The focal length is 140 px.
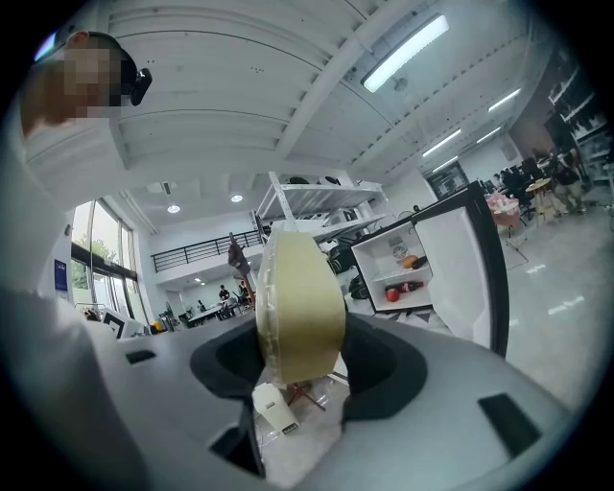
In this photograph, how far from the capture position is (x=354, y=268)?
1239 mm

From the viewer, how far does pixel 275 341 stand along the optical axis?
6.8 centimetres

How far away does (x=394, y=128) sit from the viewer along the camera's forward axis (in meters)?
2.081

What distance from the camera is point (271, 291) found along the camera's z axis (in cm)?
7.2

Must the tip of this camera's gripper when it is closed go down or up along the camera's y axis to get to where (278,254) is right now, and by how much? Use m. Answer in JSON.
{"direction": "up", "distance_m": 0.045}

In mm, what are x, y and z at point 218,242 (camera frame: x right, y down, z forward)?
(-4140, -48, 6183)

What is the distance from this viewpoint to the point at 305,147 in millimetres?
2059

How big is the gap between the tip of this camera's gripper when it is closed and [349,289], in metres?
1.606

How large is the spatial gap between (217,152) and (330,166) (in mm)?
1974

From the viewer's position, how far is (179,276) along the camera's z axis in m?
5.032

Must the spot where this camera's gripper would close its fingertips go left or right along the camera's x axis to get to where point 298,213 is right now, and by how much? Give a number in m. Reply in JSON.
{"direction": "left", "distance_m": 0.092}

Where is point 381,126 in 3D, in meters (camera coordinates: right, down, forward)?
(1.342, -2.108, 2.016)

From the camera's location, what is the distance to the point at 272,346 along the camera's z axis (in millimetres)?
68

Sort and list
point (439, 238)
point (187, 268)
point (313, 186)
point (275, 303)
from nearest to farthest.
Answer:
1. point (275, 303)
2. point (439, 238)
3. point (313, 186)
4. point (187, 268)

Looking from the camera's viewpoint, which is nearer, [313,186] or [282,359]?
[282,359]

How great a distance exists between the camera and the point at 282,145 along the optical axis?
175.3 cm

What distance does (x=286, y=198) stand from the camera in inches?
50.11

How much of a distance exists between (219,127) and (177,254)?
643.8 cm

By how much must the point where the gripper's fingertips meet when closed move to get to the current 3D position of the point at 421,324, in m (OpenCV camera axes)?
(0.536, 0.323, 0.405)

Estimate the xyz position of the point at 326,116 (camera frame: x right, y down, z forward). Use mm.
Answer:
(271, -1720, 1589)

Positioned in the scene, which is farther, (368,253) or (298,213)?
(298,213)

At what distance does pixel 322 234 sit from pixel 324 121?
1.718m

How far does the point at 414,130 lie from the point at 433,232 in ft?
11.561

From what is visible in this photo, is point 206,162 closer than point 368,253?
No

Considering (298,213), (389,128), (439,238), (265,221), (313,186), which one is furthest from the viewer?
(389,128)

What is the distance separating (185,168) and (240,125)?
0.789 meters

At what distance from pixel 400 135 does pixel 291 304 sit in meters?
3.427
